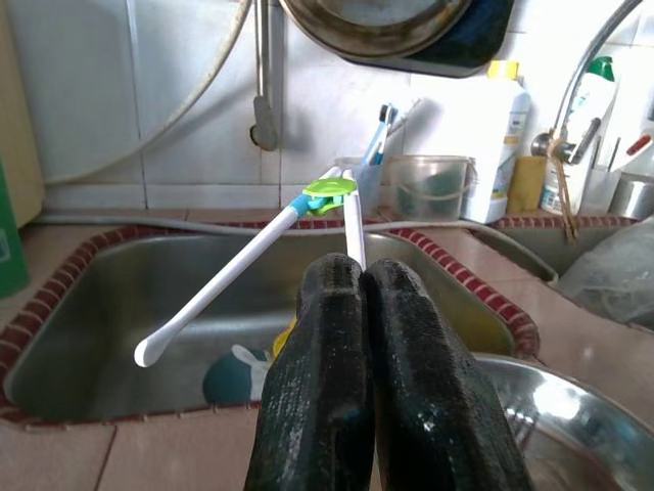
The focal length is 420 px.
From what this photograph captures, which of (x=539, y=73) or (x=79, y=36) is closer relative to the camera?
(x=79, y=36)

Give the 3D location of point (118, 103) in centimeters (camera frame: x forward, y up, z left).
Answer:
(53.3, 18.1, 27.3)

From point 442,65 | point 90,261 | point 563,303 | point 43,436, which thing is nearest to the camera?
point 43,436

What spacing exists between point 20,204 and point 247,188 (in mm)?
275

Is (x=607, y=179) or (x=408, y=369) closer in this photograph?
(x=408, y=369)

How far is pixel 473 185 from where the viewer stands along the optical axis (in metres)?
0.607

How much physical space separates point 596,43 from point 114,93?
0.683 metres

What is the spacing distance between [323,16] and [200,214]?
1.004ft

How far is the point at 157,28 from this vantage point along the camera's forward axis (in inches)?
20.28

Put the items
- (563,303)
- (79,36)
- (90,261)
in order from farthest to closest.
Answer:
(79,36), (90,261), (563,303)

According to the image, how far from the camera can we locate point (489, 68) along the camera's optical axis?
1.931 feet

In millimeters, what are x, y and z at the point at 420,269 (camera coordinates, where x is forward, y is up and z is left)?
(530, -34, -118)

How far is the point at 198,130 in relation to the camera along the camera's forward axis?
22.36 inches

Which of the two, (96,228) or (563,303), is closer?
(563,303)

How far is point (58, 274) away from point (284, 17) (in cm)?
41.3

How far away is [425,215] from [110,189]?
1.434ft

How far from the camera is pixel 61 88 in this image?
0.512 metres

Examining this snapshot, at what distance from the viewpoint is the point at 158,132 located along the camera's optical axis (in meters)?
0.545

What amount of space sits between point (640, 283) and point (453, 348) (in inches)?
26.77

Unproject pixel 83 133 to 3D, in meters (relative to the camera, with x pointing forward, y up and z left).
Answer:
(0.535, 0.143, 0.320)

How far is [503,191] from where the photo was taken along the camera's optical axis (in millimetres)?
616

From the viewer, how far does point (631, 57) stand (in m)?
0.689

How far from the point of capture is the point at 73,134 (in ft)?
1.748
